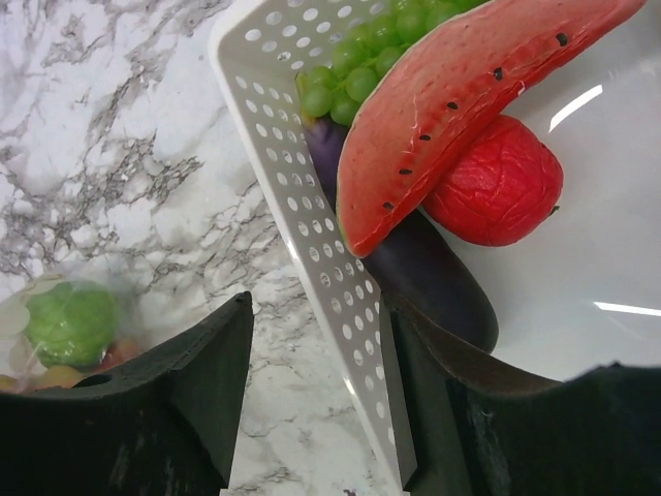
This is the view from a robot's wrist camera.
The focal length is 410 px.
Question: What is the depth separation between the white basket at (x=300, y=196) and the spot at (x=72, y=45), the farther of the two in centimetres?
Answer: That's about 14.4 cm.

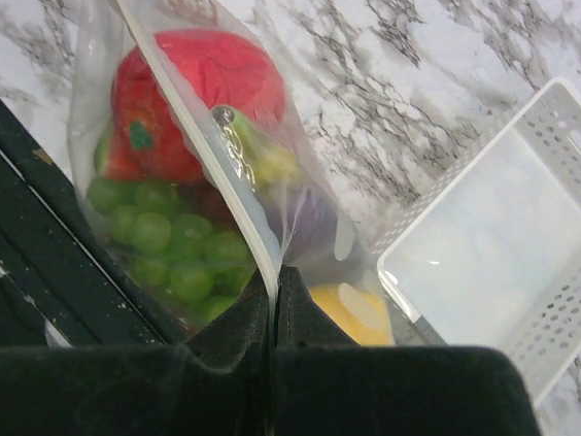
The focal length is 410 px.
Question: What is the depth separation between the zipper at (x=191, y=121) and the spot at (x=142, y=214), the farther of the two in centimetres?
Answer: That's about 5.0 cm.

